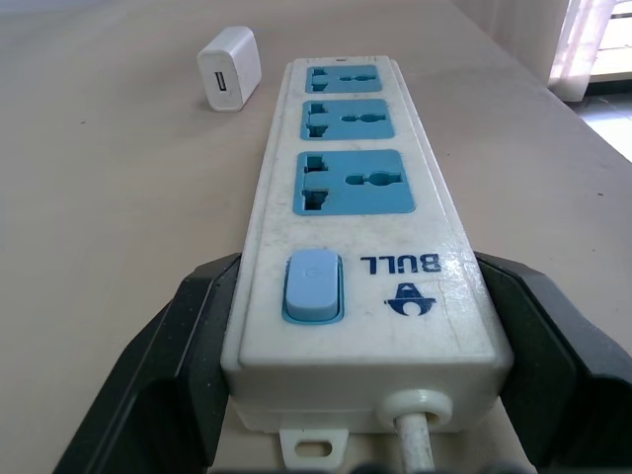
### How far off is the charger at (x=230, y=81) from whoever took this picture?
21 cm.

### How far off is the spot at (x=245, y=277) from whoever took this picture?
9 cm.

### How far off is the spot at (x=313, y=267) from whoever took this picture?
8 cm.

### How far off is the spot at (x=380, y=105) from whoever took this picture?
15 cm.

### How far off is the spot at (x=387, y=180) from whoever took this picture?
12 cm.

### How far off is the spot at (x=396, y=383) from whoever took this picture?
7 cm.

